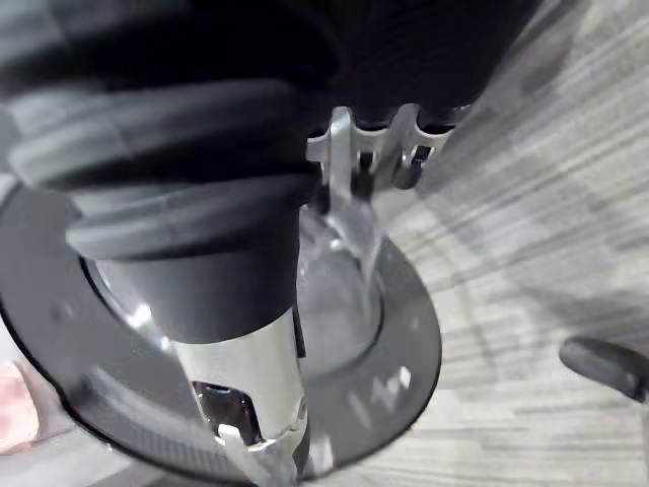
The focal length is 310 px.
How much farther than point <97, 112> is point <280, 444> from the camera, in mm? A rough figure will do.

40

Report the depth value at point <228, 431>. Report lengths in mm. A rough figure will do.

75

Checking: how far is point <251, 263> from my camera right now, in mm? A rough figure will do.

60

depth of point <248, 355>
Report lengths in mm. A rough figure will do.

68

